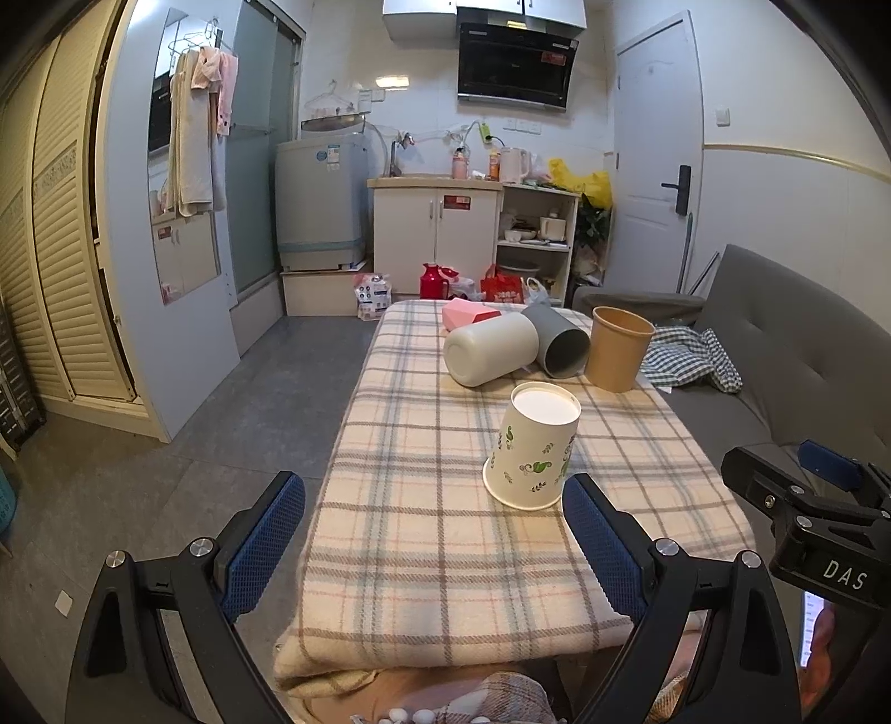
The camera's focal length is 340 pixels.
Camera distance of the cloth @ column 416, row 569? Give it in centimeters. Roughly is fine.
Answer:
20 centimeters
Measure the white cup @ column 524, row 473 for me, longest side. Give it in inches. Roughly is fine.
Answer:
4 inches
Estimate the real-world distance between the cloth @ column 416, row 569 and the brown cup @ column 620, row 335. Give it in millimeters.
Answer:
332 millimeters
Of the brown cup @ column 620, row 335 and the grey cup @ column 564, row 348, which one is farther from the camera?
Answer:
The grey cup
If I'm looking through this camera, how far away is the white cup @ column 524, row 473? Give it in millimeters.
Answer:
236 millimeters
